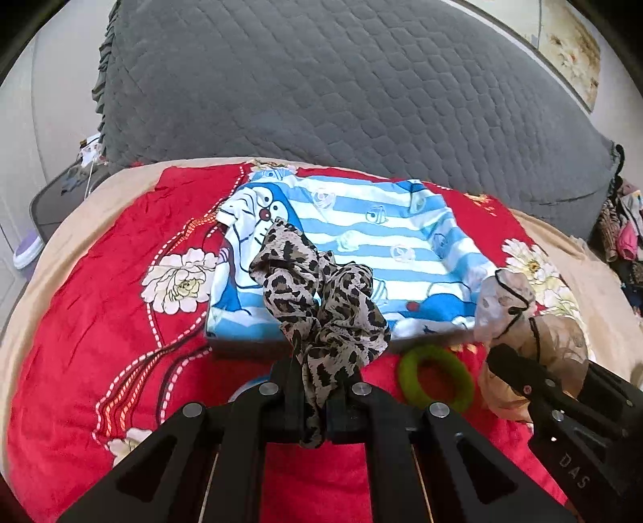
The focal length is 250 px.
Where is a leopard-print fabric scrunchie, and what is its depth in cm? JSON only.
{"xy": [336, 336], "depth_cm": 8.8}
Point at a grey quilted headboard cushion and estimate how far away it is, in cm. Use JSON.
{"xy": [385, 87], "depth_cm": 43.3}
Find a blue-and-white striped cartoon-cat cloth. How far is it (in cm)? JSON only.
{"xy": [400, 229], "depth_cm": 35.9}
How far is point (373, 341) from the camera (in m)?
0.096
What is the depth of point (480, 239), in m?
0.373
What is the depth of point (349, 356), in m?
0.085
